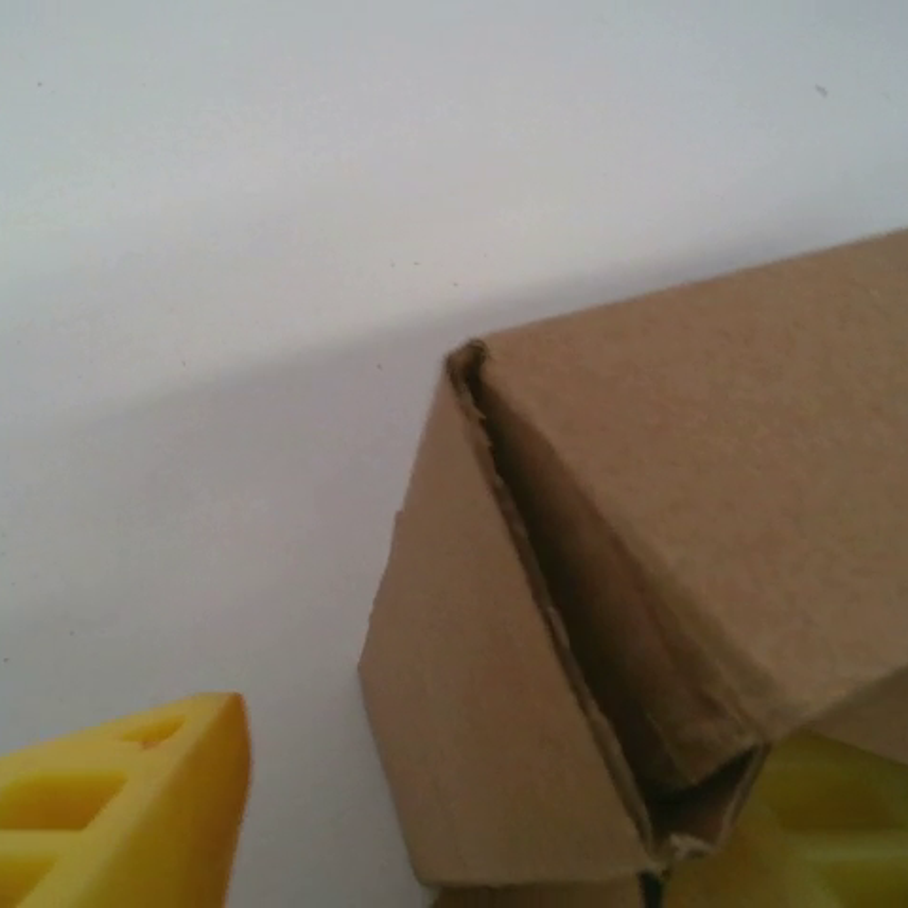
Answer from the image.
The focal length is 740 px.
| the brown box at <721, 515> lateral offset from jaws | right: 2 centimeters |
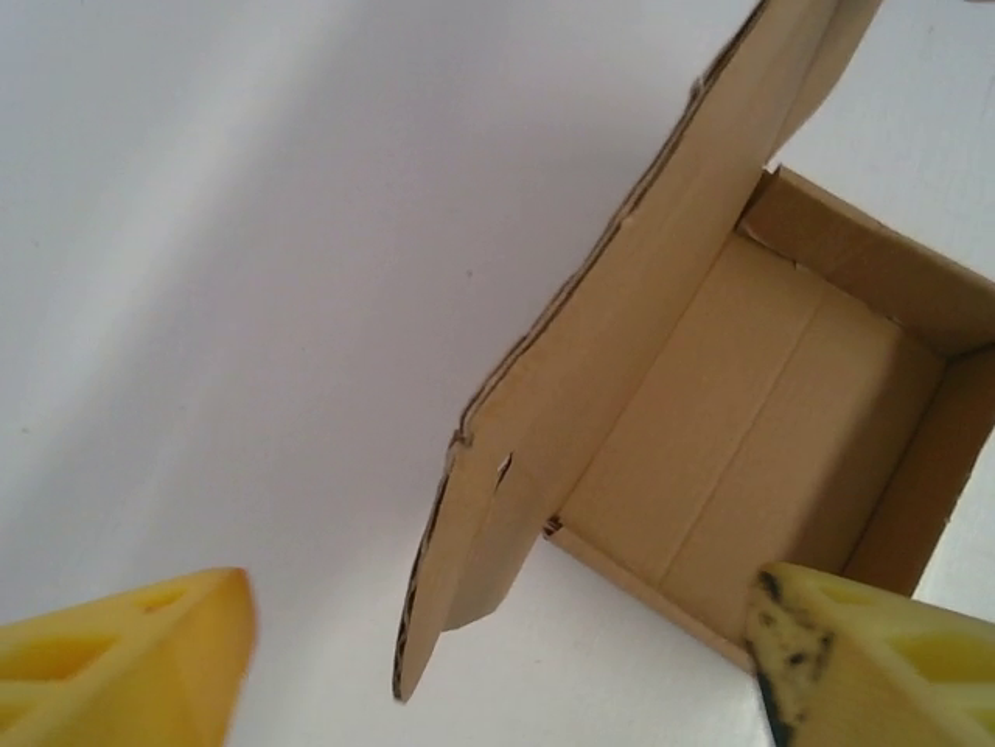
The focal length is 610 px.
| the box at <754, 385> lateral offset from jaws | right: 10 centimeters |
